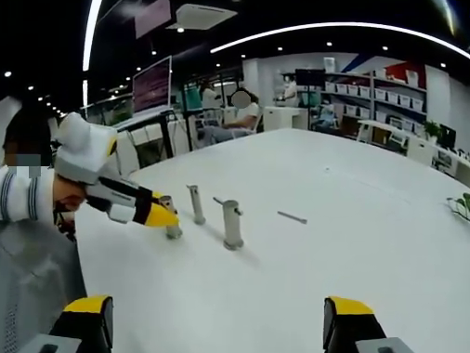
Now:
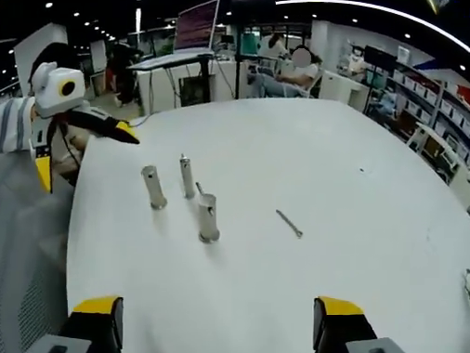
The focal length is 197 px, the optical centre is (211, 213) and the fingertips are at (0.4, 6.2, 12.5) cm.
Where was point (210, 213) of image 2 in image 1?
[236, 213]
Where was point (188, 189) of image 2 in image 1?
[198, 216]
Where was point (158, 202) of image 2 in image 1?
[173, 233]
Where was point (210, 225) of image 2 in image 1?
[235, 230]
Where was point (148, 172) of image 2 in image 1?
[164, 201]
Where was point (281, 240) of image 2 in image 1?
[293, 233]
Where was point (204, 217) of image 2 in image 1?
[229, 222]
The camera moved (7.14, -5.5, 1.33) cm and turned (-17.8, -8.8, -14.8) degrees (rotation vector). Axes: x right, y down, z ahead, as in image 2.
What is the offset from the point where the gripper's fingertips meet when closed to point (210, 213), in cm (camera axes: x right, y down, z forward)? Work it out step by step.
Same point in image 1: (236, 213)
Lens distortion: small
Corrected for the turn = (236, 213) rotated by (17.8, 8.8, 14.8) degrees = (277, 161)
Shift in x = 277 - 210 = 67 px
Pixels from centre = 277 - 211 = 66 px
Depth = (focal length · move right - pixels from centre · move ahead) / shift = (197 · 7.14 - 66 · 1.33) / 67 = (1406.58 - 87.78) / 67 = 1318.8 / 67 = 19.7 cm
Right of the camera = (x - centre x) · depth / focal length = (210 - 211) · 19.7 / 197 = -0.1 cm
Down from the camera = (y - centre y) · depth / focal length = (213 - 213) · 19.7 / 197 = 0.0 cm
Offset = (right, down, depth) - fingertips = (-0.1, 0.0, 19.7) - (0.4, 6.2, 12.5) = (-0.5, -6.2, 7.2) cm
Between the fingers? no
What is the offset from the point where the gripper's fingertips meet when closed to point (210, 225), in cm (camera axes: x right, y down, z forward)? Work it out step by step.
Same point in image 1: (235, 230)
Lens distortion: small
Corrected for the turn = (235, 230) rotated by (17.8, 8.8, 14.8) degrees = (270, 178)
Shift in x = 270 - 210 = 60 px
Pixels from centre = 270 - 211 = 59 px
Depth = (focal length · move right - pixels from centre · move ahead) / shift = (197 · 7.14 - 59 · 1.33) / 60 = (1406.58 - 78.47) / 60 = 1328.11 / 60 = 22.1 cm
Right of the camera = (x - centre x) · depth / focal length = (210 - 211) · 22.1 / 197 = -0.1 cm
Down from the camera = (y - centre y) · depth / focal length = (225 - 213) · 22.1 / 197 = 1.3 cm
Offset = (right, down, depth) - fingertips = (-0.1, 1.3, 22.1) - (0.4, 6.2, 12.5) = (-0.5, -4.9, 9.6) cm
Between the fingers? no
